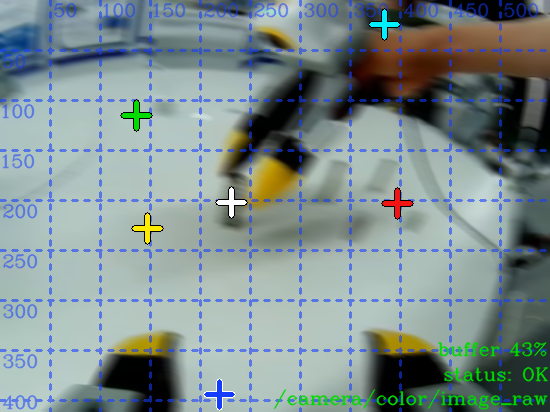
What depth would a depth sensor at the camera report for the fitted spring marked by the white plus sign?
about 8.9 in
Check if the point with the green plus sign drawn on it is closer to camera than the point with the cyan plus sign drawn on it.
yes
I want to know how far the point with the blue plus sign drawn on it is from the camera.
about 4.9 in
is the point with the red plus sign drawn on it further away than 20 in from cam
no
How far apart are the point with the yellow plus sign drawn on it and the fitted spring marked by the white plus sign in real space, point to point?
about 3.3 in
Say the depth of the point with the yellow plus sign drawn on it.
about 8.5 in
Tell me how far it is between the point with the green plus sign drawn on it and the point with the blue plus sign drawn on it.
about 18.7 in
